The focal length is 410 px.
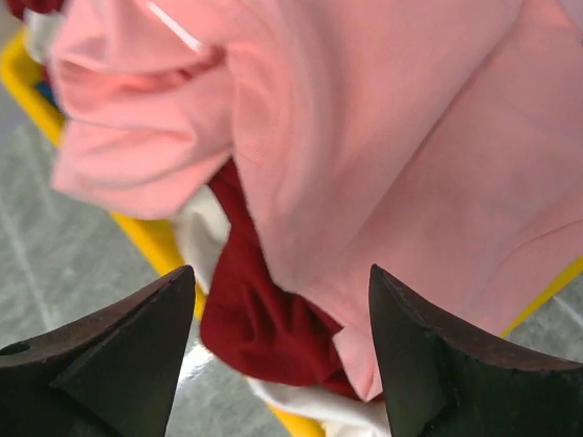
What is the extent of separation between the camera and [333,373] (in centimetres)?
24.1

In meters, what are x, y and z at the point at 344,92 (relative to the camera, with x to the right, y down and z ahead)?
(0.022, -0.051, 0.167)

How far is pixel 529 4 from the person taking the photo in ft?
0.678

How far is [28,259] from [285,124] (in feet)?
0.998

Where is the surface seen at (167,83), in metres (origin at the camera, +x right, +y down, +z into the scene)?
(-0.054, -0.059, 0.179)

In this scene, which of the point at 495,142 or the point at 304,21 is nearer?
the point at 304,21

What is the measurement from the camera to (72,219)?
35.2 cm

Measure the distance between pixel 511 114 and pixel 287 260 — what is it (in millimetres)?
122

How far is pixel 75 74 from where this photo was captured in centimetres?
18.0

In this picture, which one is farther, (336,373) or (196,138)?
(336,373)

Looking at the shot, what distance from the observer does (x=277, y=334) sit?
239 millimetres

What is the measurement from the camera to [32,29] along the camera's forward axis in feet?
0.872

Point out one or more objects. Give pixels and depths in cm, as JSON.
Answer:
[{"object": "red shirt", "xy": [266, 324], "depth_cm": 23.9}, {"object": "pink shirt", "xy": [390, 115], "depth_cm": 17.1}]

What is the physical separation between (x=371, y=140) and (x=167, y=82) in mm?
91

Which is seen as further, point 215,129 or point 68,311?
point 68,311

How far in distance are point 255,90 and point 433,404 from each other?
132 mm

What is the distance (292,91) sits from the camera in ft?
0.533

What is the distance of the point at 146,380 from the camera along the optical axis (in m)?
0.102
